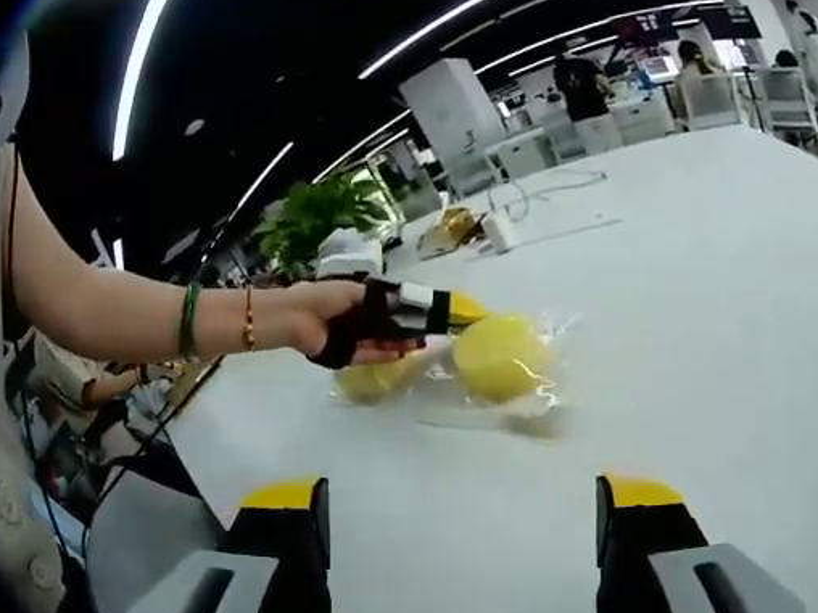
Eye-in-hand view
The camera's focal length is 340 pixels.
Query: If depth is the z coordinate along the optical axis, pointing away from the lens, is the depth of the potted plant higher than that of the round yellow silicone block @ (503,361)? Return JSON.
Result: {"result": "yes"}
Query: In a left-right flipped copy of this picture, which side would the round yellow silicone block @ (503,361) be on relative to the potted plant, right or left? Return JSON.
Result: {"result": "left"}
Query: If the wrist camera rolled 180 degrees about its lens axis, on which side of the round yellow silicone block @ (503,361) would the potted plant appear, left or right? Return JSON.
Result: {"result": "right"}
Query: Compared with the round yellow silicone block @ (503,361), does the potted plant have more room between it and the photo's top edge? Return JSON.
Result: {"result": "no"}
